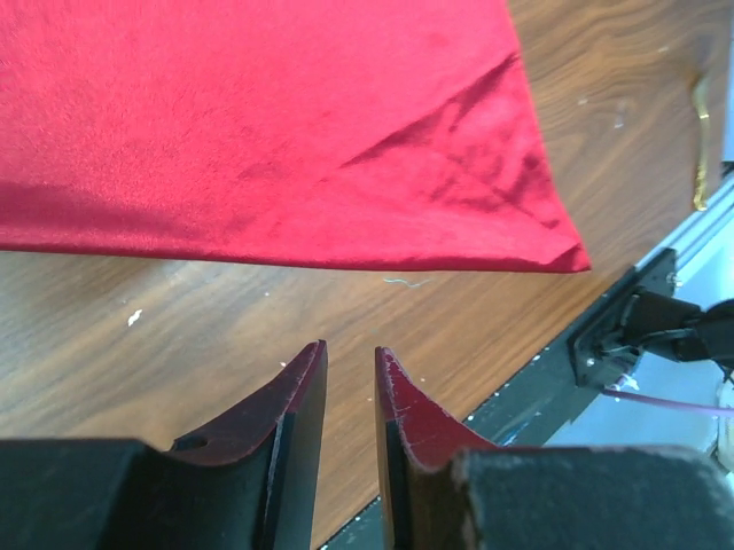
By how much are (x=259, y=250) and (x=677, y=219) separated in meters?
0.51

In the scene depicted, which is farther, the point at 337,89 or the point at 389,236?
the point at 389,236

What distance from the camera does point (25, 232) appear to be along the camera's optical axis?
0.18 metres

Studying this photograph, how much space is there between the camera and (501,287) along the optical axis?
14.50 inches

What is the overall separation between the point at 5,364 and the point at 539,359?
0.40 m

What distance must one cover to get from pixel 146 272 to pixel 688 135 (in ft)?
1.81

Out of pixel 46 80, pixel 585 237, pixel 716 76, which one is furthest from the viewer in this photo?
pixel 716 76

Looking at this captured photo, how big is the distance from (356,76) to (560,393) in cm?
38.1

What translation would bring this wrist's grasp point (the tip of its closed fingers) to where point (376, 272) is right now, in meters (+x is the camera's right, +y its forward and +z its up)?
(0.010, 0.142, 0.029)

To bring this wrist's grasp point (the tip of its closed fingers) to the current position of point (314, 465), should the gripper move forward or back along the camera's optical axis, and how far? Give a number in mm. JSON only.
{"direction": "back", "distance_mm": 37}

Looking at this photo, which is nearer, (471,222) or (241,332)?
(241,332)

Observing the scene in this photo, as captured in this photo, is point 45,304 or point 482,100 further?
point 482,100

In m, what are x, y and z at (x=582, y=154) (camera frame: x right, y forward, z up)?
(0.178, 0.382, 0.107)

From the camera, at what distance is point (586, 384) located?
1.588 feet

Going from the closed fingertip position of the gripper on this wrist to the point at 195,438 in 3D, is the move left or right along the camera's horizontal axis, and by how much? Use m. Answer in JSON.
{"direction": "left", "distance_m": 0.021}

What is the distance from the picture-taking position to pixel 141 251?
0.20 m

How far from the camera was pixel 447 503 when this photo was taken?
0.111 ft

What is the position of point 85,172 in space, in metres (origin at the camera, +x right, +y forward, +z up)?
(-0.122, 0.186, 0.045)

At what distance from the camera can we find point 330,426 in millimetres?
303

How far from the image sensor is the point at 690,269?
1.894 feet

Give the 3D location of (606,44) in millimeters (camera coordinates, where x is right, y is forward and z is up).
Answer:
(189, 361, 192)

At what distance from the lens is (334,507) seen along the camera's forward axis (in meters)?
0.33

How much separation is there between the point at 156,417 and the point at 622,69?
0.44 metres

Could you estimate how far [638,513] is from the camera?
3.1 centimetres

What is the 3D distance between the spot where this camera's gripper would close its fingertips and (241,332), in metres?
0.12

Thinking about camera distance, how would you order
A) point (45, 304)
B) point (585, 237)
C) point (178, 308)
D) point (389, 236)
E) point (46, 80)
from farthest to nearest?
1. point (585, 237)
2. point (389, 236)
3. point (178, 308)
4. point (45, 304)
5. point (46, 80)
